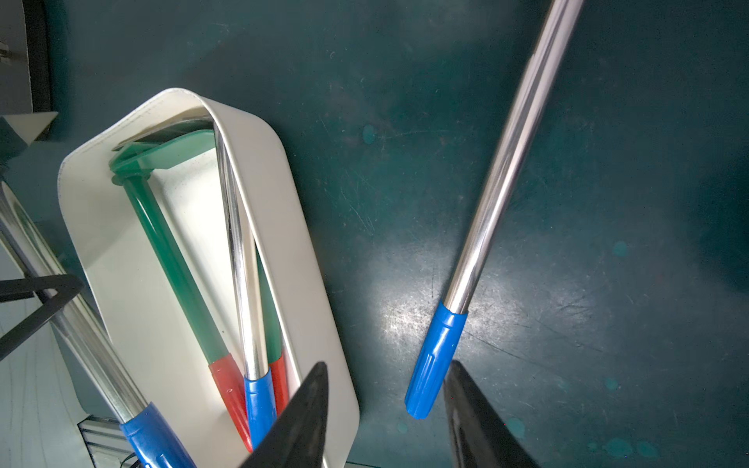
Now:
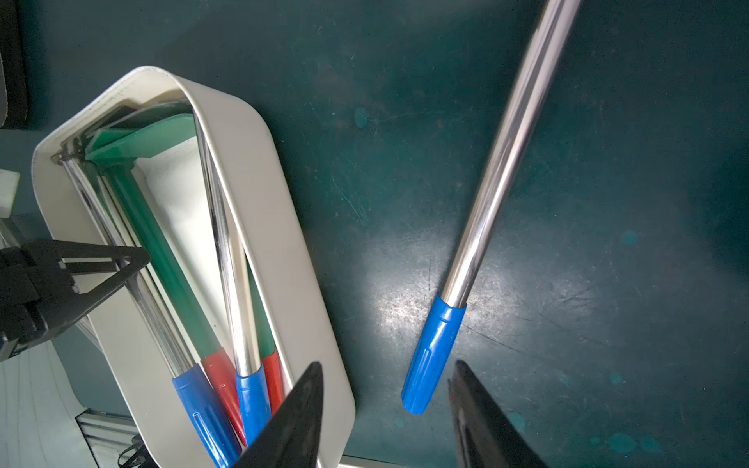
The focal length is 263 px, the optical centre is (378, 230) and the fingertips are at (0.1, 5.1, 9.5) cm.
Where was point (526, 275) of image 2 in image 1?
[525, 284]
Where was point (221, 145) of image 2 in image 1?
[241, 158]
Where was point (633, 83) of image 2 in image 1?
[620, 107]
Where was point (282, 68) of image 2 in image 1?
[296, 88]
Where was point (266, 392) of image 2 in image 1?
[273, 396]
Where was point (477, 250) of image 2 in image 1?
[478, 259]
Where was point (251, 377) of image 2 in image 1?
[258, 381]
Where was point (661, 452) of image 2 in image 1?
[656, 457]
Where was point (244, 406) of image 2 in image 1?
[251, 410]
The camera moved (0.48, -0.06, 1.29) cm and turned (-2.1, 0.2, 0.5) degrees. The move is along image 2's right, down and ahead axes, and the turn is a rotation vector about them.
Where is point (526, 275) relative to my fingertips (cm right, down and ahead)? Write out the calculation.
In image 1: (525, 284)
Lens distortion: small
Without the rotation = (525, 284) rotated by (2.1, -0.2, -0.5) degrees = (523, 273)
Shift in x = 523 − 526 = -3 px, too small to triangulate
Depth ≈ 20.3 cm
Right of the camera ≈ 11.5 cm
Down from the camera ≈ 3.2 cm
From the fingertips = (right, down, depth) − fingertips = (11.5, 3.2, 20.3) − (0.1, 5.1, 9.5) = (11.4, -1.9, 10.8) cm
Between the fingers? no
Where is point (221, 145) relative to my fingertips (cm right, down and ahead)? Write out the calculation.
In image 1: (241, 158)
Lens distortion: small
Without the rotation = (241, 158) rotated by (2.1, -0.2, -0.5) degrees = (238, 149)
Shift in x = 238 − 221 = 17 px
Pixels from centre = 238 − 378 = -140 px
Depth = (focal length × move right − pixels from centre × move ahead) / shift = (263 × 0.48 − (-140) × 1.29) / 17 = (126.24 − (-180.6)) / 17 = 306.84 / 17 = 18.0 cm
Right of the camera ≈ -10.7 cm
Down from the camera ≈ -5.5 cm
From the fingertips = (right, down, depth) − fingertips = (-10.7, -5.5, 18.0) − (0.1, 5.1, 9.5) = (-10.8, -10.6, 8.5) cm
Between the fingers? no
